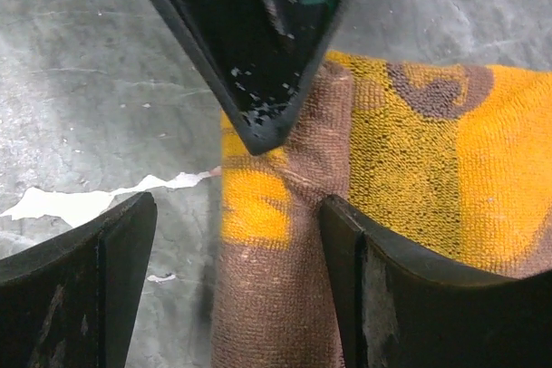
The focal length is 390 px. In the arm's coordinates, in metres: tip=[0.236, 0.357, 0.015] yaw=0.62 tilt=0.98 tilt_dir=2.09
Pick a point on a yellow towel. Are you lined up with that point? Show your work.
Yellow towel: at (473, 152)
Going straight down, the gripper lands at: (237, 204)
Offset right in the picture: about 0.091 m
Offset up in the picture: about 0.020 m
Picture right, in the arm's axes = (cos(yaw), sin(yaw)) = (cos(0.62), sin(0.62)) = (0.814, 0.581)
Picture up, in the arm's axes = (-sin(yaw), cos(yaw)) = (-0.581, 0.814)
Move = offset right * picture right + offset up * picture up = 0.091 * (0.814, 0.581) + 0.020 * (-0.581, 0.814) = (0.062, 0.069) m
Target = tip + move = (0.236, 0.357) + (0.062, 0.069) = (0.298, 0.426) m
Length of the move = sqrt(0.062^2 + 0.069^2) = 0.093 m
Lined up (within 0.02 m)? 0.093 >= 0.02, so no
